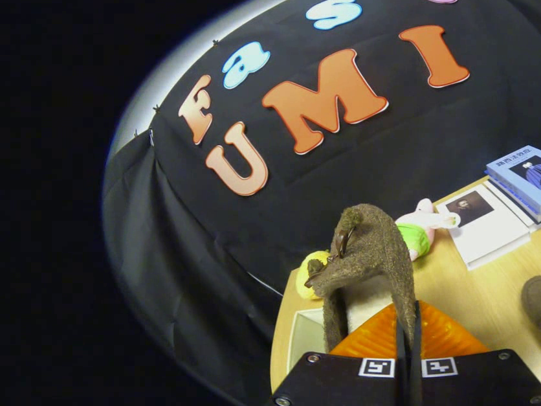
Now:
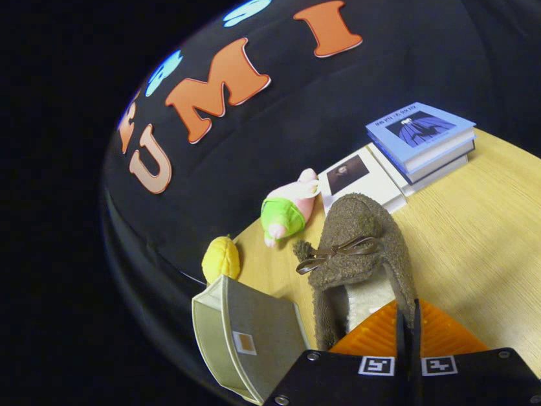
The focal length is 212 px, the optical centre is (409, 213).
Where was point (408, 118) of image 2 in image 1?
[527, 162]
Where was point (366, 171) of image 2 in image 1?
[490, 208]
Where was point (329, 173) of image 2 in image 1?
[448, 205]
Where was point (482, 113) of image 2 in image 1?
out of view
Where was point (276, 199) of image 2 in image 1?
[408, 225]
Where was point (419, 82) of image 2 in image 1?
[519, 121]
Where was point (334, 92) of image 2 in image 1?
[448, 126]
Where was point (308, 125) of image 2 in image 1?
[422, 155]
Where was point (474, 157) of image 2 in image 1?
out of view
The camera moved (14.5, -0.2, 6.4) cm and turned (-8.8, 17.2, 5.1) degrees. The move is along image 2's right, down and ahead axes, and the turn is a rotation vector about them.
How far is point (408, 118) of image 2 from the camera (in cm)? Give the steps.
In image 1: (527, 162)
Lens distortion: too large to triangulate
Depth by eye ≈ 46.5 cm
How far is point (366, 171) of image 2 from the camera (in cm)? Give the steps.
In image 1: (490, 208)
Lens distortion: too large to triangulate
Depth by eye ≈ 48.0 cm
